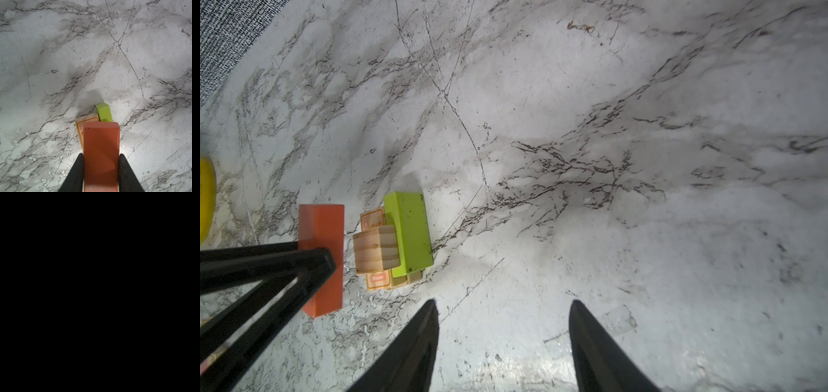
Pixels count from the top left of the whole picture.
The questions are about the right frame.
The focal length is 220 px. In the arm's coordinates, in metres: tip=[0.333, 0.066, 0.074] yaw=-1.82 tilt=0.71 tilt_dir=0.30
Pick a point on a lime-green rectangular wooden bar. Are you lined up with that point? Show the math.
Lime-green rectangular wooden bar: pixel (410, 232)
Spot straight below the gripper: (540, 277)
Gap right in the picture ≈ -0.097 m
Gap up in the picture ≈ 0.028 m
Picture right, in the arm's axes = (cos(yaw), sin(yaw)) = (cos(-1.82), sin(-1.82)) = (-0.247, -0.969)
Picture up, in the arm's axes = (-sin(yaw), cos(yaw)) = (0.969, -0.247)
Move = gap right * picture right + gap up * picture up = -0.097 * (-0.247, -0.969) + 0.028 * (0.969, -0.247) = (0.051, 0.087) m
New position = tip + move = (0.333, 0.066) + (0.051, 0.087) = (0.384, 0.153) m
Length of the move = sqrt(0.051^2 + 0.087^2) = 0.101 m
Lined up (within 0.02 m)? 0.101 >= 0.02, so no
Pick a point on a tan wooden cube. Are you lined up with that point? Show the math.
Tan wooden cube: pixel (377, 249)
Spot straight below the gripper: (540, 277)
Gap right in the picture ≈ -0.103 m
Gap up in the picture ≈ 0.019 m
Picture right, in the arm's axes = (cos(yaw), sin(yaw)) = (cos(-1.82), sin(-1.82)) = (-0.247, -0.969)
Picture up, in the arm's axes = (-sin(yaw), cos(yaw)) = (0.969, -0.247)
Move = gap right * picture right + gap up * picture up = -0.103 * (-0.247, -0.969) + 0.019 * (0.969, -0.247) = (0.044, 0.095) m
New position = tip + move = (0.333, 0.066) + (0.044, 0.095) = (0.377, 0.161) m
Length of the move = sqrt(0.044^2 + 0.095^2) = 0.105 m
Lined up (within 0.02 m)? 0.105 >= 0.02, so no
